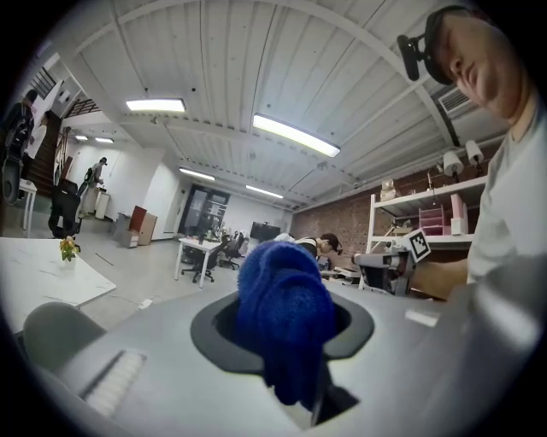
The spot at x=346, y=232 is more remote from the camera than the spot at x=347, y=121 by 119 centimetres.
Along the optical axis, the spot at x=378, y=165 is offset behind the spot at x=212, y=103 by 48 centimetres.
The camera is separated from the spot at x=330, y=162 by 239 centimetres.
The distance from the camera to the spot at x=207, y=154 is 303 centimetres.
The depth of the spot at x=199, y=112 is 165 centimetres.
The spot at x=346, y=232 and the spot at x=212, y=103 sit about 344 centimetres from each other.
